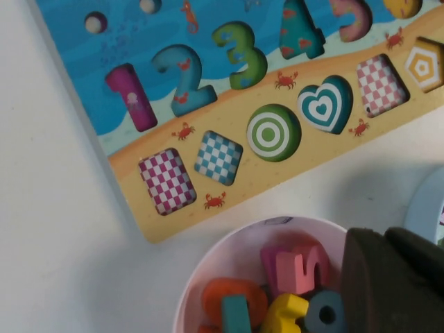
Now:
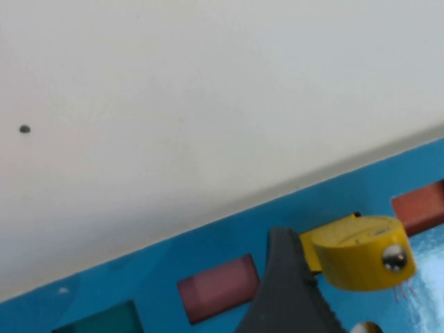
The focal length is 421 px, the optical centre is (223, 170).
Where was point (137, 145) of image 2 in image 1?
out of view
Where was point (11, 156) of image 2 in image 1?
out of view
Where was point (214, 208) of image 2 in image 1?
out of view
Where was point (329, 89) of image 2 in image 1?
out of view
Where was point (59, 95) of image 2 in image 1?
out of view
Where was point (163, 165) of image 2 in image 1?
out of view
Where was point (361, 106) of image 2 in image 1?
out of view
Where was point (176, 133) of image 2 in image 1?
out of view
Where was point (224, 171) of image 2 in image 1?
out of view
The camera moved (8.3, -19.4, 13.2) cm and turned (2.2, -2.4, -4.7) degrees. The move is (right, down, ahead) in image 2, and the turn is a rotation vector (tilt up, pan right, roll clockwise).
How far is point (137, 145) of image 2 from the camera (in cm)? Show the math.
Same point in image 1: out of view, so can't triangulate
Estimated depth ≈ 15.3 cm
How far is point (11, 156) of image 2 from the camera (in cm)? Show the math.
Same point in image 1: out of view, so can't triangulate
Estimated depth ≈ 14.7 cm
